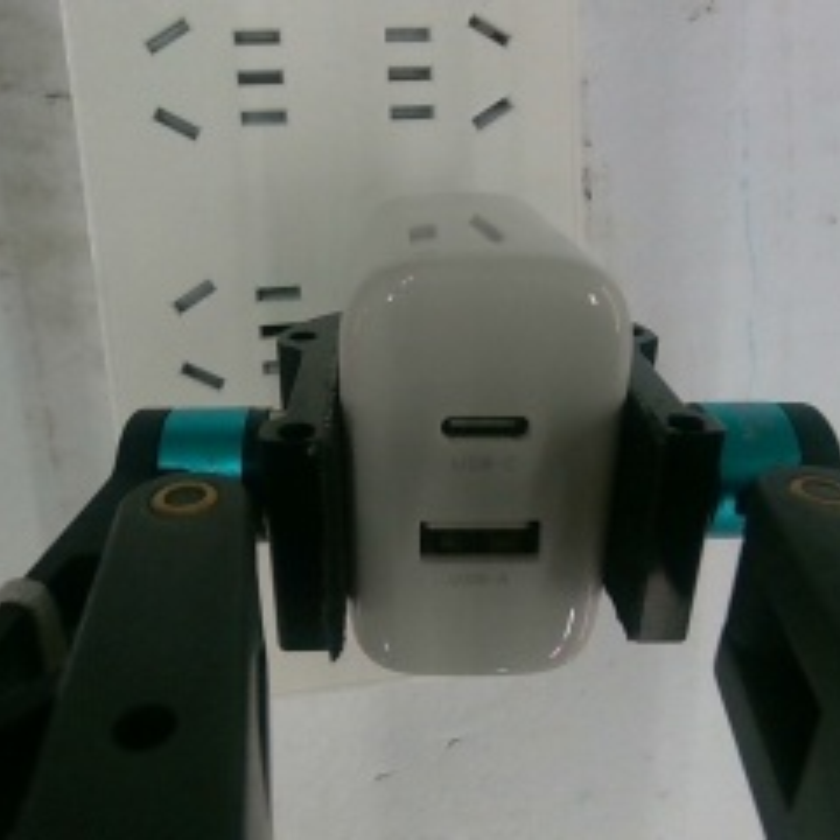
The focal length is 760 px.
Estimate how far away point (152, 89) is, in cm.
12.4
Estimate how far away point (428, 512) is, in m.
0.07
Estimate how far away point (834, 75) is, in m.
0.17
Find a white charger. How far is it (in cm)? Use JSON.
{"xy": [484, 344], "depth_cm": 7.3}
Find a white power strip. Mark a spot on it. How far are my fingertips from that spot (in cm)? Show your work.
Where the fingertips would meet: at (458, 463), depth: about 11.2 cm
White power strip: at (271, 113), depth: about 12.7 cm
Ahead = object depth - fingertip depth = 12.7 - 11.2 = 1.5 cm
Right of the fingertips: about -3.0 cm
Down from the fingertips: about -5.8 cm
Distance = sqrt(ahead^2 + right^2 + down^2) = sqrt(1.5^2 + (-3.0)^2 + (-5.8)^2) = 6.7 cm
